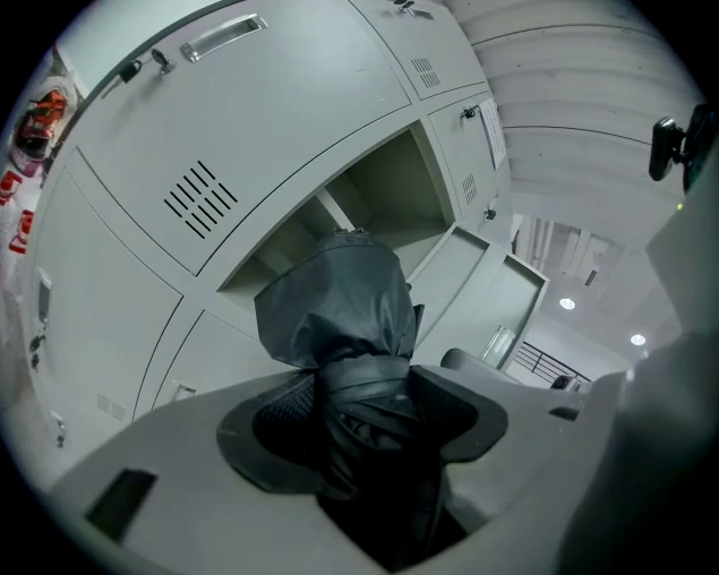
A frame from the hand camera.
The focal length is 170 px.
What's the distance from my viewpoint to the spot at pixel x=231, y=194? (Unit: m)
0.148 meters.
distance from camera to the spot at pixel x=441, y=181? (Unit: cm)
30.7 centimeters.
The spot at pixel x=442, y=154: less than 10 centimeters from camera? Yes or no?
No.
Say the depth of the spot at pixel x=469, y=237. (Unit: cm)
35.2 centimeters.
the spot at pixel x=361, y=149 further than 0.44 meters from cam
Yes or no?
No.
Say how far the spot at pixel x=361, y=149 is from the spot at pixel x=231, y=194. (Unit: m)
0.178 meters.
